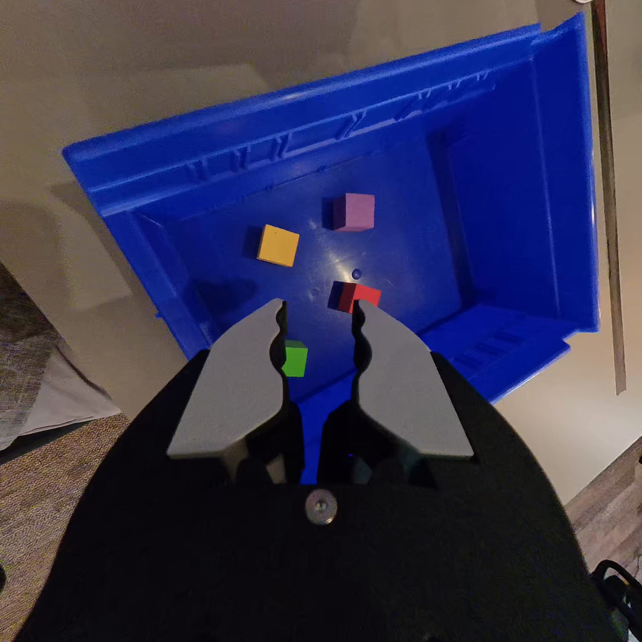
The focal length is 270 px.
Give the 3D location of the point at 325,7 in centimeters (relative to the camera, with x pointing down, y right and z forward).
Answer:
(-23.6, 0.3, 20.3)

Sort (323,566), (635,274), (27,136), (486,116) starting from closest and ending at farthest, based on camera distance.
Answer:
(323,566) < (27,136) < (486,116) < (635,274)

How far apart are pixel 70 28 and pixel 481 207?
323 millimetres

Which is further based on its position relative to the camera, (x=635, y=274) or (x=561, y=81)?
(x=635, y=274)

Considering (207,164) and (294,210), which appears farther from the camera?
(294,210)

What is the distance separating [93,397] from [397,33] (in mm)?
486

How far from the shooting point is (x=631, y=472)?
2088mm

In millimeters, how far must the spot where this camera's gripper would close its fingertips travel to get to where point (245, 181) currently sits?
104

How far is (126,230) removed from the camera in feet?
0.487

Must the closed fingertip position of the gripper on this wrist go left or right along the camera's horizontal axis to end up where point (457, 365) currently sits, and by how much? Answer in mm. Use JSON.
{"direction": "right", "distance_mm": 118}

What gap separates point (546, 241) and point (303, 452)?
0.853ft

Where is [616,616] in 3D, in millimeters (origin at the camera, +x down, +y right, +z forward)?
(1339, 1339, 1219)

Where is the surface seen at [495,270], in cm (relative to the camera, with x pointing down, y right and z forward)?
(-5.1, 17.5, 27.0)

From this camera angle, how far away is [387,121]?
7.13 inches

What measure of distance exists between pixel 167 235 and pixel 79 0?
0.138 meters

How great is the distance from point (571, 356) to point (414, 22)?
439 millimetres

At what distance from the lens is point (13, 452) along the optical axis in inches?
14.72

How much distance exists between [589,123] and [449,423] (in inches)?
9.16

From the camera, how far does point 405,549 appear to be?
45 mm

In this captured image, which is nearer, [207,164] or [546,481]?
[546,481]

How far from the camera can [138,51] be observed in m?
0.173

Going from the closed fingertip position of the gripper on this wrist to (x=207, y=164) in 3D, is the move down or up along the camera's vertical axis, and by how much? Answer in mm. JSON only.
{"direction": "up", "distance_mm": 71}

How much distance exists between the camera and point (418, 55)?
0.131 m

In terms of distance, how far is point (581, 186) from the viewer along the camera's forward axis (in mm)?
189

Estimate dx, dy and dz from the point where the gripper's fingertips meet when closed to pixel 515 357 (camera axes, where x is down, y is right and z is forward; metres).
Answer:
(0.038, 0.158, 0.074)

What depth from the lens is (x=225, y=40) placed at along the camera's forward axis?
7.36 inches

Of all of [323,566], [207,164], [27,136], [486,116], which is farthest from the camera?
[486,116]
